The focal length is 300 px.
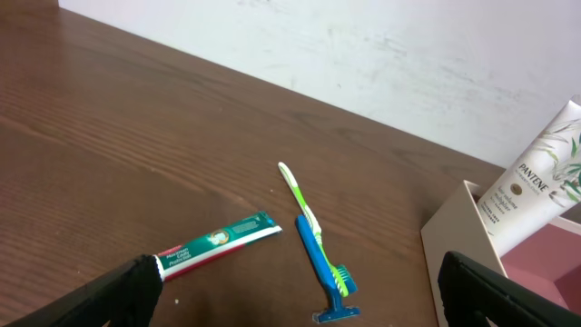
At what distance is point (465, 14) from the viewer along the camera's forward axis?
0.483 metres

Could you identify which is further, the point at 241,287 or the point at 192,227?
the point at 192,227

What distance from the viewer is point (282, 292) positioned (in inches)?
10.18

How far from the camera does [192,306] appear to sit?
0.227 meters

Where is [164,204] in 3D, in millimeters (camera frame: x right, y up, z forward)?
(-128, -40, 292)

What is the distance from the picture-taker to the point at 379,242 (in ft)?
1.128

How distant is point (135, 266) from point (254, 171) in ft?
0.955

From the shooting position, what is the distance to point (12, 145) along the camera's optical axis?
0.290 m

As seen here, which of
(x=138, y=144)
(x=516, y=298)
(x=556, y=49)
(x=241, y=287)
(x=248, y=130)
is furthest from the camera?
(x=556, y=49)

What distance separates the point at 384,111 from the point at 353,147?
152 mm

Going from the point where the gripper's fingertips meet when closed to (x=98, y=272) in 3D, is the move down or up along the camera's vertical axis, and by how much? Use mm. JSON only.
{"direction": "down", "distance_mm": 49}

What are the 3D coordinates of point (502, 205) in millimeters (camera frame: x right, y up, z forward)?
(194, -38, 271)

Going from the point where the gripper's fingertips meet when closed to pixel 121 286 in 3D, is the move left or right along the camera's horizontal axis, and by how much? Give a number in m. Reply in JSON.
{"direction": "left", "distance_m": 0.043}

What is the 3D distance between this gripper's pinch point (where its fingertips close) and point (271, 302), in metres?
0.175

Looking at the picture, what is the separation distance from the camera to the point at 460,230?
0.298 meters

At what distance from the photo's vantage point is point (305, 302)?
25.8 cm

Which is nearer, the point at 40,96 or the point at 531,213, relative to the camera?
the point at 531,213

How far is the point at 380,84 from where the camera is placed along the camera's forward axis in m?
0.569

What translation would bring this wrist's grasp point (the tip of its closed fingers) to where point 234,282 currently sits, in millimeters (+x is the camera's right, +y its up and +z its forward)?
(-49, -67, 158)

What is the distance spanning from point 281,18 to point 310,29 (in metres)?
0.054

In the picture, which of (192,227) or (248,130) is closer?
(192,227)

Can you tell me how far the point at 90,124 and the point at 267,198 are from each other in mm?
228

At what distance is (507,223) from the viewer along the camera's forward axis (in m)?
0.268

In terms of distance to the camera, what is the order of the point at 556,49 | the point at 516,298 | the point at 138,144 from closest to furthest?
the point at 516,298, the point at 138,144, the point at 556,49

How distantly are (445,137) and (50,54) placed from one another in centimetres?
71.1

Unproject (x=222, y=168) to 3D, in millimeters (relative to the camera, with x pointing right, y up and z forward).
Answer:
(-86, -5, 360)

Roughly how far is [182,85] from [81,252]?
1.060 feet
